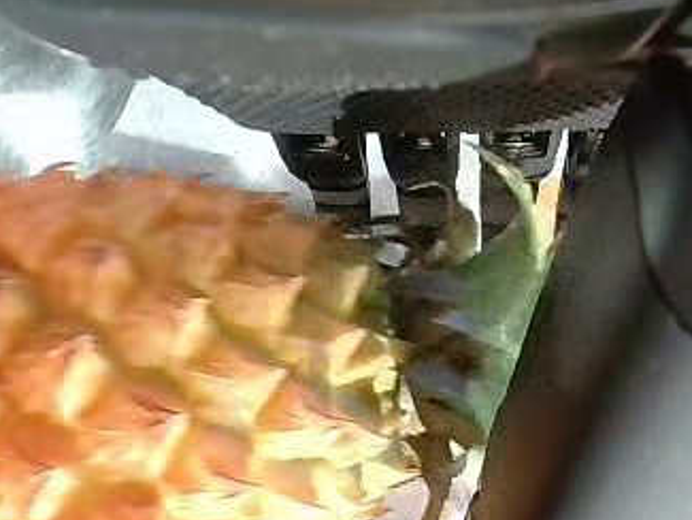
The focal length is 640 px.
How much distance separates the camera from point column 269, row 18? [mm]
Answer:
59mm
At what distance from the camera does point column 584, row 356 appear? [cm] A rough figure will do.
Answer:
6cm
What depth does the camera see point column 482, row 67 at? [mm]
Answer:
66mm
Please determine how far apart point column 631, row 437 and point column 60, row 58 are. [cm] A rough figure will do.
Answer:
26cm
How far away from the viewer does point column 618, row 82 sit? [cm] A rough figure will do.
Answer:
7cm
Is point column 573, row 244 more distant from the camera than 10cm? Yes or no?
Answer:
No
